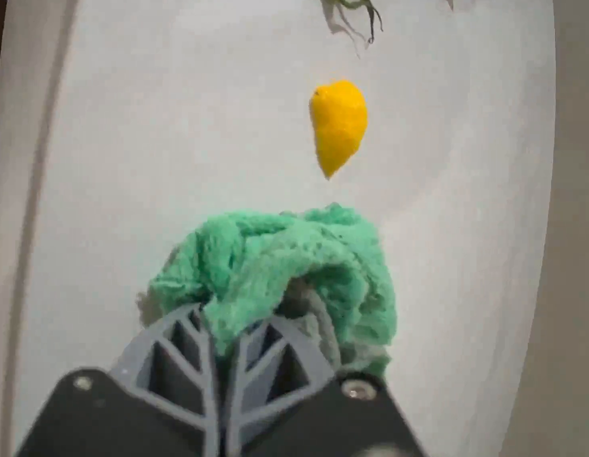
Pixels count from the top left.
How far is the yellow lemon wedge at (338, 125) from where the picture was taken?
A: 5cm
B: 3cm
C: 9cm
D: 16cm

D

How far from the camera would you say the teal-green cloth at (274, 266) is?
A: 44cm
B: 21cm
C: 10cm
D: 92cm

C

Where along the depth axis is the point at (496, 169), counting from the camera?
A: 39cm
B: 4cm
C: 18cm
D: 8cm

A

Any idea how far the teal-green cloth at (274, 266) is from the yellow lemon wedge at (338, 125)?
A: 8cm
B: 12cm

A

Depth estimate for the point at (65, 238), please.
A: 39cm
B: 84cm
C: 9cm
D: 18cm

C

